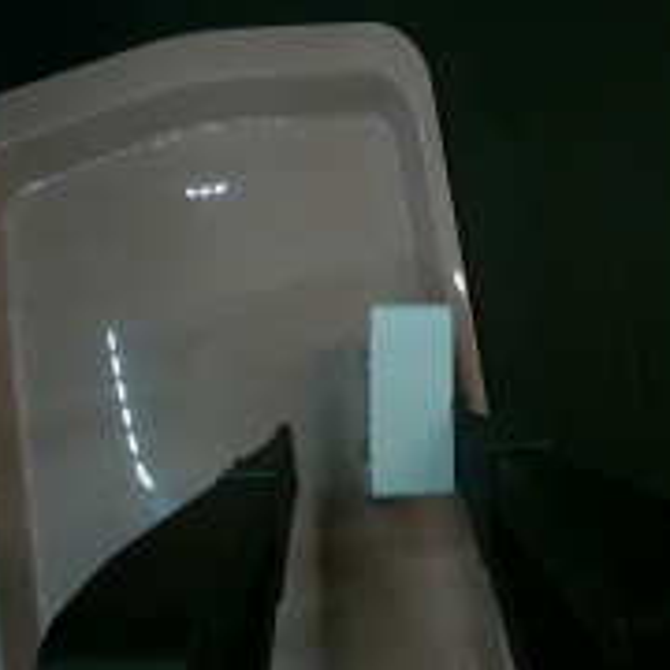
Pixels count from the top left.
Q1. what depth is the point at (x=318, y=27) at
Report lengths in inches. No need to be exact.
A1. 6 inches

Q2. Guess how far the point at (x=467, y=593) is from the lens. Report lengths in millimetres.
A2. 155 millimetres

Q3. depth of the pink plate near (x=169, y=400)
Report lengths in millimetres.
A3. 159 millimetres

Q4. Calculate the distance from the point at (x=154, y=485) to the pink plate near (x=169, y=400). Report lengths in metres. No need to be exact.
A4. 0.02 metres

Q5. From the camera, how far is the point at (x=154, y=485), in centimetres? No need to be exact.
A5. 16 centimetres

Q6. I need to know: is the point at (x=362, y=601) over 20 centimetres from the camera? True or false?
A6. false

